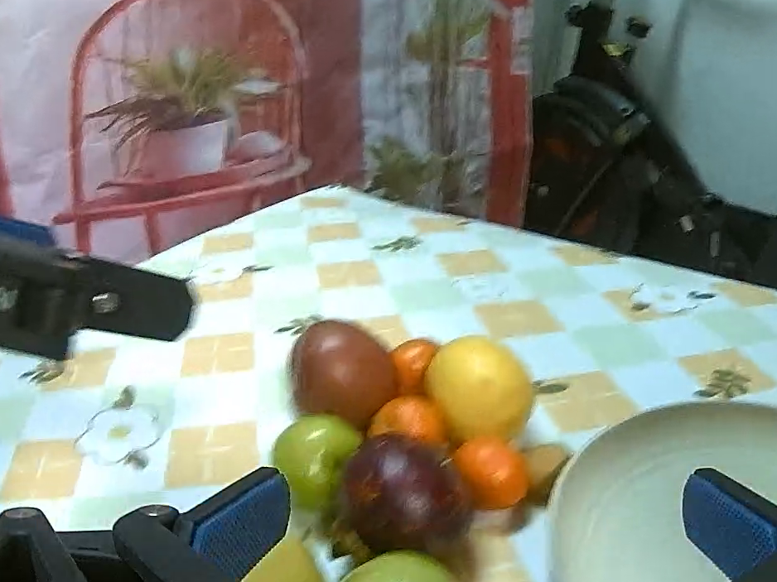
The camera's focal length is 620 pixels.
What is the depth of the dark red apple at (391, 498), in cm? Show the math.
Actual size ≈ 5.4 cm
Endpoints: (336, 494), (472, 506)
Size in pixels = √((472 - 336)² + (506 - 494)²) = 137 px
Depth = focal length × actual size / size in pixels = 620 × 5.4 / 137 = 24.4 cm
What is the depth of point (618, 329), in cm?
44.9
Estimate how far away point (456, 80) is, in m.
1.153
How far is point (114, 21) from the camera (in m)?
0.737
